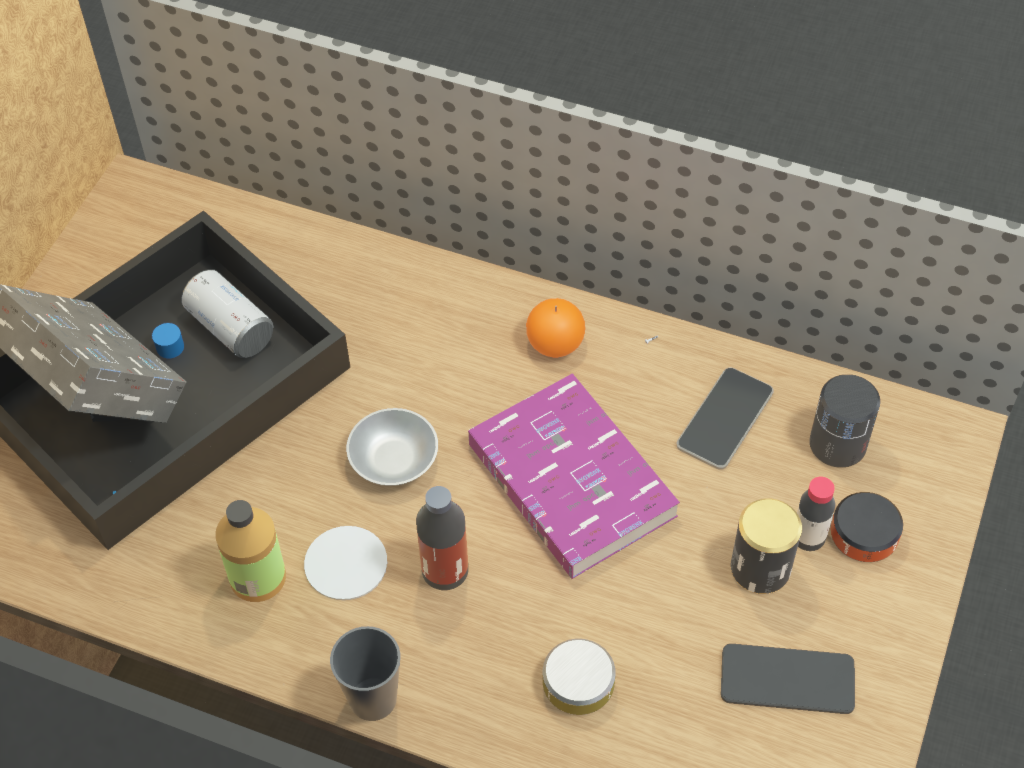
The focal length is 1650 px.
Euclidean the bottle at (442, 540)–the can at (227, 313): 0.5 m
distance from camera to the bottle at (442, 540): 1.9 m
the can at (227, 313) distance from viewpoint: 2.2 m
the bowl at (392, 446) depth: 2.1 m
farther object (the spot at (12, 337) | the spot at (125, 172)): the spot at (125, 172)
